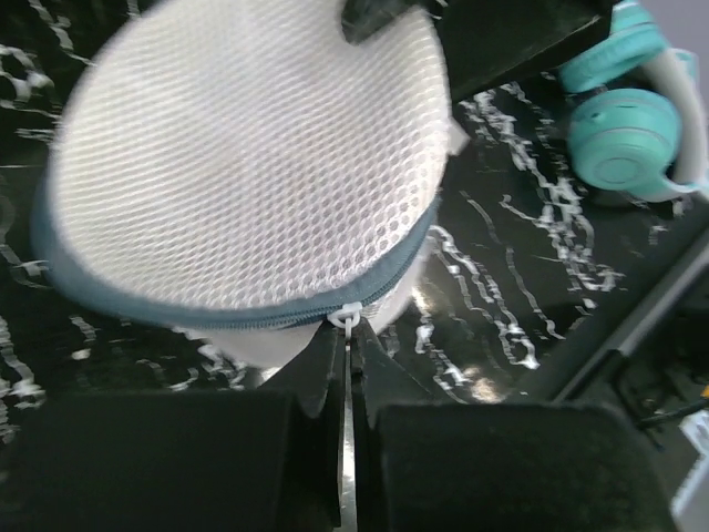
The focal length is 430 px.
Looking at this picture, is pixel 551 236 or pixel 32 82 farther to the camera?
pixel 551 236

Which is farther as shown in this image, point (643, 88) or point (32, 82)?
point (643, 88)

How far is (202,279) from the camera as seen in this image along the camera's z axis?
124 mm

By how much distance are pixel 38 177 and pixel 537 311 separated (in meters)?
0.37

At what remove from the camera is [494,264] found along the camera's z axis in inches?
13.79

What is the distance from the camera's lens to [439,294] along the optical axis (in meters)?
0.33

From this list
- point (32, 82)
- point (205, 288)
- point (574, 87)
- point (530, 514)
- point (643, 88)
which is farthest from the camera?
point (643, 88)

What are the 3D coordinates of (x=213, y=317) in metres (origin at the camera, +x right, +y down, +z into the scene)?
(-0.039, 0.013, 0.117)

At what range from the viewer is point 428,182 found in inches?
5.04

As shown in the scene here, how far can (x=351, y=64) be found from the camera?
143mm

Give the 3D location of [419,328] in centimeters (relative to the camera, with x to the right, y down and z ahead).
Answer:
(4.6, 4.3, 31.7)

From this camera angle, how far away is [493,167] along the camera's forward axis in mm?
372

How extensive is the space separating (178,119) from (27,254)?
6.56 inches

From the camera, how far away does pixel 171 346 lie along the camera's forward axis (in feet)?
0.86

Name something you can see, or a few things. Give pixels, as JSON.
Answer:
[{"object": "blue-grey zip band", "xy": [239, 314]}]

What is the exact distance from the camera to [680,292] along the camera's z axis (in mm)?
407

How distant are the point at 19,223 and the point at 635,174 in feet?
1.47

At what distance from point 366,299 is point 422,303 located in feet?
0.68
